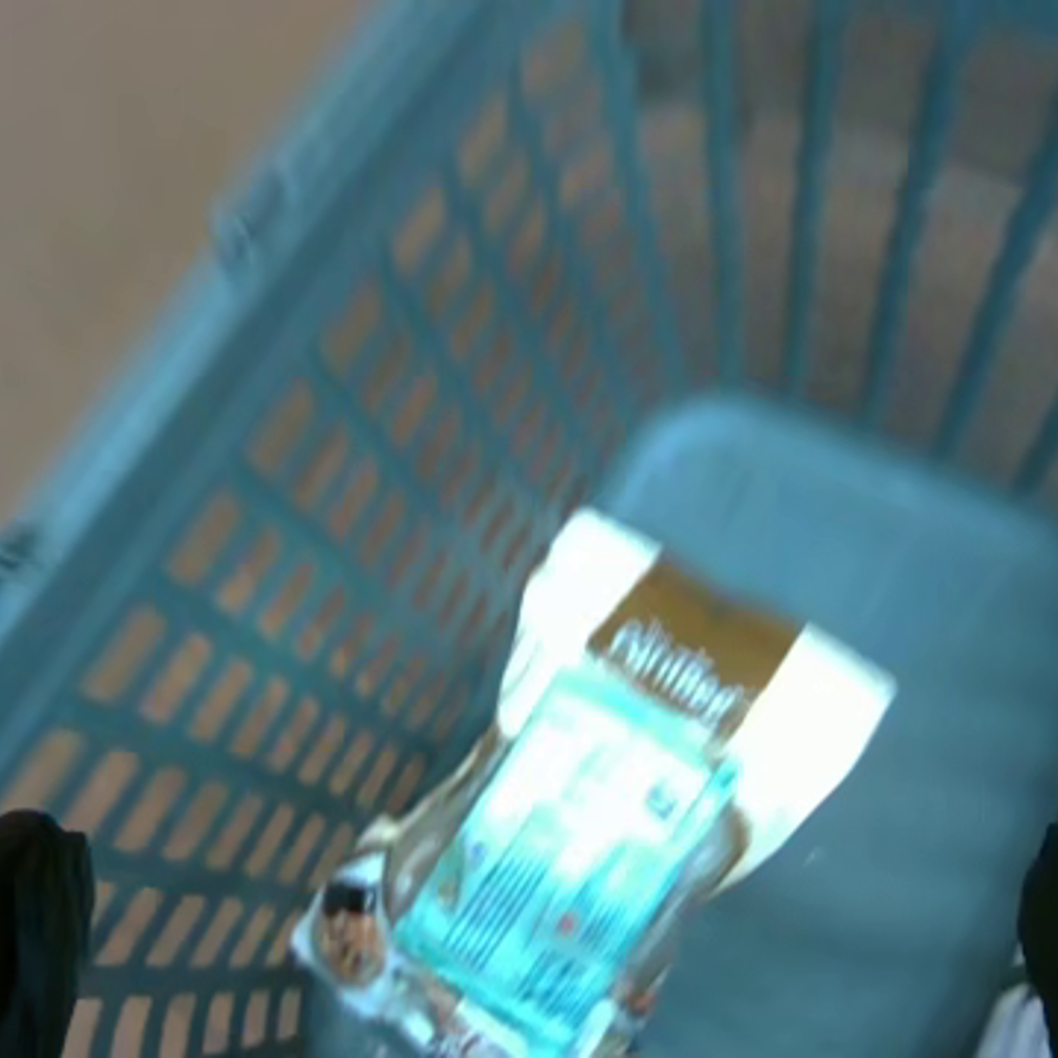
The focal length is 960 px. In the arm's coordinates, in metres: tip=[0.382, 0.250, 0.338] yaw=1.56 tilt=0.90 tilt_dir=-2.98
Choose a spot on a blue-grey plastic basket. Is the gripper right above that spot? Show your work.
Blue-grey plastic basket: at (947, 295)
Where the gripper would land: (686, 940)
Gap right in the picture ≈ 0.108 m
Gap up in the picture ≈ 0.206 m
Picture right, in the arm's axes = (cos(yaw), sin(yaw)) = (cos(1.56), sin(1.56)) = (0.011, 1.000)
Picture up, in the arm's axes = (-sin(yaw), cos(yaw)) = (-1.000, 0.011)
Move = gap right · picture right + gap up · picture up = 0.108 · (0.011, 1.000) + 0.206 · (-1.000, 0.011) = (-0.205, 0.110) m
Target = tip + move = (0.382, 0.250) + (-0.205, 0.110) = (0.177, 0.360) m
Distance to move = √((-0.205)² + 0.110²) = 0.233 m
Lined up (within 0.02 m)? 0.233 ≥ 0.02, so no
